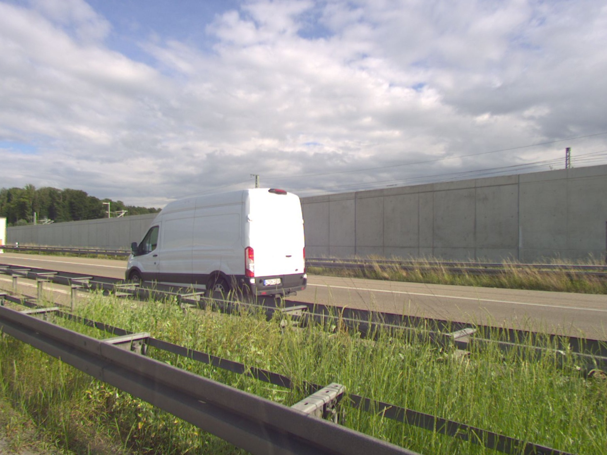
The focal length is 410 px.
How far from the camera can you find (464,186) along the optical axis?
23936 mm

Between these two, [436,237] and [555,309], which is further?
[436,237]

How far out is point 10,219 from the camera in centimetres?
3926

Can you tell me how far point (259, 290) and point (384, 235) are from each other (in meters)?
2.74

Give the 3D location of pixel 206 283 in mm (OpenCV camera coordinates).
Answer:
(-2293, 1280, 9614)

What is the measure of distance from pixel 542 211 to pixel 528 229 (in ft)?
3.56

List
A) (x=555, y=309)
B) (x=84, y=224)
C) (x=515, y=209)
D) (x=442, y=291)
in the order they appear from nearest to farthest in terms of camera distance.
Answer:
(x=555, y=309) < (x=442, y=291) < (x=515, y=209) < (x=84, y=224)

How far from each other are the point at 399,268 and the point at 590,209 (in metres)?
17.0

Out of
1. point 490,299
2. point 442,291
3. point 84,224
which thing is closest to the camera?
point 490,299

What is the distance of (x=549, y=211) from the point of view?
2134 centimetres

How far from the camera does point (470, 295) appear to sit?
517 inches

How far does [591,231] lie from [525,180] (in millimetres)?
3766

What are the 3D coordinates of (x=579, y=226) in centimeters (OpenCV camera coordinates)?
(1331, -5, 2054)

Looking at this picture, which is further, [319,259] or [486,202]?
[486,202]

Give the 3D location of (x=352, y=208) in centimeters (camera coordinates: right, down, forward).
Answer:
(85, -31, 723)

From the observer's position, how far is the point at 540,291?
15.2 meters

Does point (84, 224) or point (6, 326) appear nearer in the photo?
point (6, 326)

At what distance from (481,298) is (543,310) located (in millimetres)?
2261

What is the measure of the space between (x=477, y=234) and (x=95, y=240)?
45.7 metres

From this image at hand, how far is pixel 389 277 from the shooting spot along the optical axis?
770 centimetres

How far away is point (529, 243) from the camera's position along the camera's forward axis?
21.9 m

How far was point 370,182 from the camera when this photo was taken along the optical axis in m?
7.54

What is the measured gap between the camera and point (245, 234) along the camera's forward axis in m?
8.82
